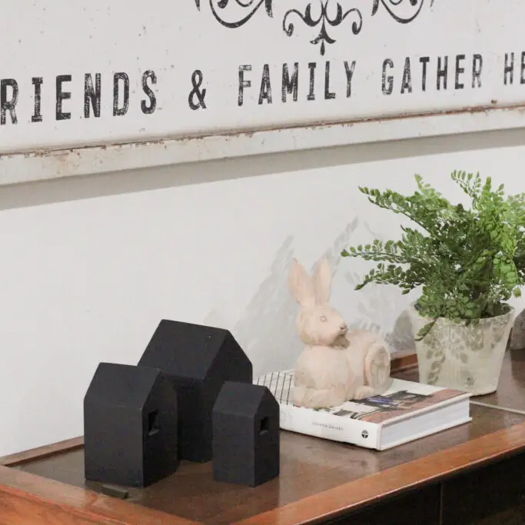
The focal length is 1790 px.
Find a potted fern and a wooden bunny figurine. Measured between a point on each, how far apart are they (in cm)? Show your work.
Potted fern: at (471, 270), depth ≈ 250.0 cm
Wooden bunny figurine: at (333, 347), depth ≈ 238.0 cm
Gap in the image plane ≈ 21.4 cm
Depth gap = 250.0 − 238.0 = 12.0 cm
Total distance = √(gap in the image plane² + depth gap²) = √(21.4² + 12.0²) = 24.5 cm
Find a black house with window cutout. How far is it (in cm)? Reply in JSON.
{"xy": [195, 376], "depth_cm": 225.3}
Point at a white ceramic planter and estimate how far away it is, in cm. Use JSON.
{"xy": [463, 353], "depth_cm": 253.9}
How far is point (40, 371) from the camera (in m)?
2.318
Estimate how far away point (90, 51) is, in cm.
228.3
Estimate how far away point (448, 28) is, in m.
2.743
